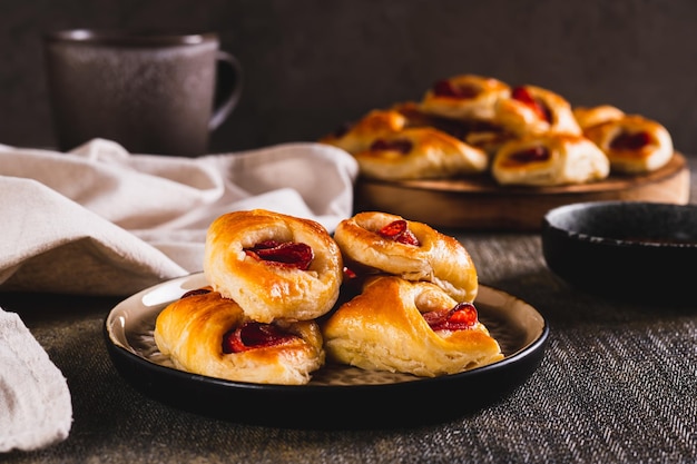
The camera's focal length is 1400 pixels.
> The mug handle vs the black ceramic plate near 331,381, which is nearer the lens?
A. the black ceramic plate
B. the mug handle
A
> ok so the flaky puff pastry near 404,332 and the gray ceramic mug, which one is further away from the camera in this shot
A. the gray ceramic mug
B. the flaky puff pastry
A
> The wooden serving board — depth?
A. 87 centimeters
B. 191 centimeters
A
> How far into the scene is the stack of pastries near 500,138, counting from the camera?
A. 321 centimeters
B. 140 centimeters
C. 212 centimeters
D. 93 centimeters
D
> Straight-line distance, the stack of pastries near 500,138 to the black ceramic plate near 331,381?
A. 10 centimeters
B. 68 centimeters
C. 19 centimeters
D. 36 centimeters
D
